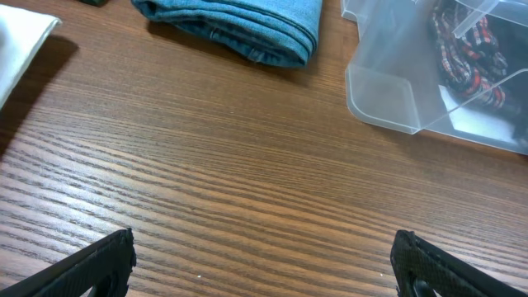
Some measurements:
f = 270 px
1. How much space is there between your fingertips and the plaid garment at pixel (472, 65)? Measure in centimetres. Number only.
20.0
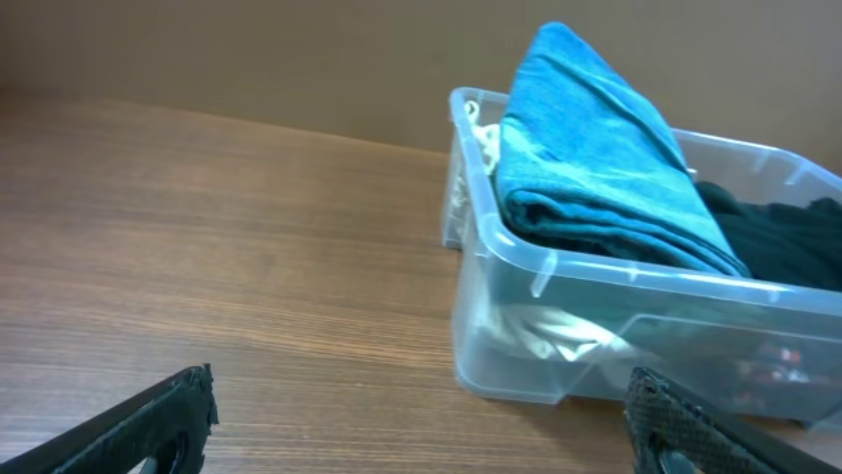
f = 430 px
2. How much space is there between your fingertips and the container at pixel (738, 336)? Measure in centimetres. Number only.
24.5
